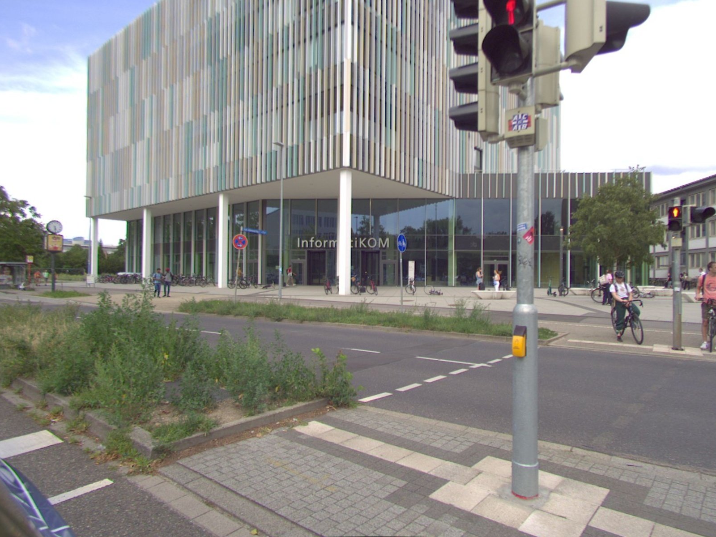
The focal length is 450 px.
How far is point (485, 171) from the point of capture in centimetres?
4404

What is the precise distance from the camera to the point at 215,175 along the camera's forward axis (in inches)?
1523

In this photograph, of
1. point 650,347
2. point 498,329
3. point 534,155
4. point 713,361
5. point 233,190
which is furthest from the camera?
point 233,190

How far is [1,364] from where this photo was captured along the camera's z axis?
6361mm

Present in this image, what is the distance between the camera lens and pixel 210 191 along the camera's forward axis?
38.9 metres

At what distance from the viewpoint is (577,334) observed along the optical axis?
1119cm

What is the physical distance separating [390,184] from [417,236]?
7586 millimetres

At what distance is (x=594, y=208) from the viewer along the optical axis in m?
18.7

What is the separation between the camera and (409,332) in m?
12.4

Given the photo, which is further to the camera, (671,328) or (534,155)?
(671,328)

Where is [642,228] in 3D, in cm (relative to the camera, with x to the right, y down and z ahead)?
(1199, -163, 1828)

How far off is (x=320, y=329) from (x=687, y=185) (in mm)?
52457

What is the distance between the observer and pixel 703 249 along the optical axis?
4630cm

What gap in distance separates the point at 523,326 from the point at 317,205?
31760 mm

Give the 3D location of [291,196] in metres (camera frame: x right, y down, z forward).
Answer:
(-5.85, -6.17, 39.69)

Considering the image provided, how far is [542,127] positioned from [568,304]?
57.4 ft

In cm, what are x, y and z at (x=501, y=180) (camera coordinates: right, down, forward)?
(1284, -765, 3913)

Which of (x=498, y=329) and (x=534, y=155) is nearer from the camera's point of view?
(x=534, y=155)

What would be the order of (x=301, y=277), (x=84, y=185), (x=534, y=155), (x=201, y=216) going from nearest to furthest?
(x=534, y=155) → (x=301, y=277) → (x=201, y=216) → (x=84, y=185)

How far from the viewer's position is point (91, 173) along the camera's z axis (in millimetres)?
56920

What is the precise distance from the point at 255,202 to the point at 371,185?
13842 mm

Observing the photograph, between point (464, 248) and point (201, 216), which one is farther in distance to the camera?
point (201, 216)

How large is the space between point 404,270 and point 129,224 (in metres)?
41.1
